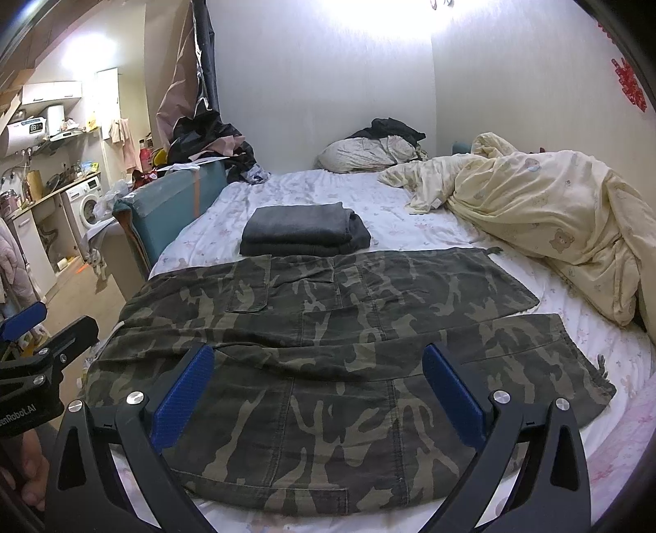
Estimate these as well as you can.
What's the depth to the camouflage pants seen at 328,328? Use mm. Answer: 405 millimetres
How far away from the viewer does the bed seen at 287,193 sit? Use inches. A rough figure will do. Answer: 44 inches
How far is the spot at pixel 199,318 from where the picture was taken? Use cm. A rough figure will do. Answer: 42 centimetres
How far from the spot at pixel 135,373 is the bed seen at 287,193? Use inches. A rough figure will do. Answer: 39 inches
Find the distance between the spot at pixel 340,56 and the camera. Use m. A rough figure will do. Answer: 1.26 metres
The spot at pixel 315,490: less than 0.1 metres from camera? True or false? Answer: false
